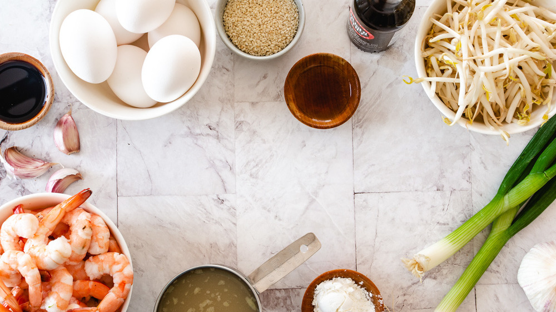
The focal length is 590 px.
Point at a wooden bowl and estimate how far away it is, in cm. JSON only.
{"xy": [345, 275], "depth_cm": 47.6}
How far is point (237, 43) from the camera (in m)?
0.480
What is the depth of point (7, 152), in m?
0.491
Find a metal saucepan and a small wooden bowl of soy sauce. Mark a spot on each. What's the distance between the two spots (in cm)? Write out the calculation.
Metal saucepan: at (262, 271), depth ≈ 45.9 cm
Small wooden bowl of soy sauce: at (322, 90), depth ≈ 48.3 cm
Offset across the image ≈ 15.2 cm
Depth offset = 48.3 − 45.9 = 2.4 cm
Distance = √(offset across the image² + depth offset²) = √(15.2² + 2.4²) = 15.4 cm
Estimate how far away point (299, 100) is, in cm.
48.2
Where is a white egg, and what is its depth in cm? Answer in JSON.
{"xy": [88, 45], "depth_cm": 41.4}
